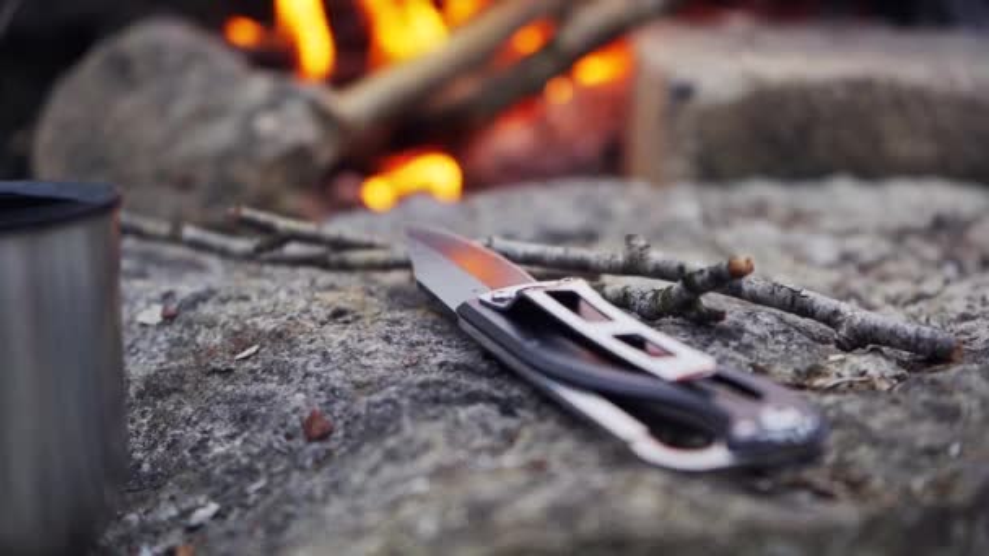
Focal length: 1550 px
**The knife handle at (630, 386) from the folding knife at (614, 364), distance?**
~2.0 centimeters.

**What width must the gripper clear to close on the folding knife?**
~3.0 centimeters.

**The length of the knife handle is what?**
~10.7 centimeters.

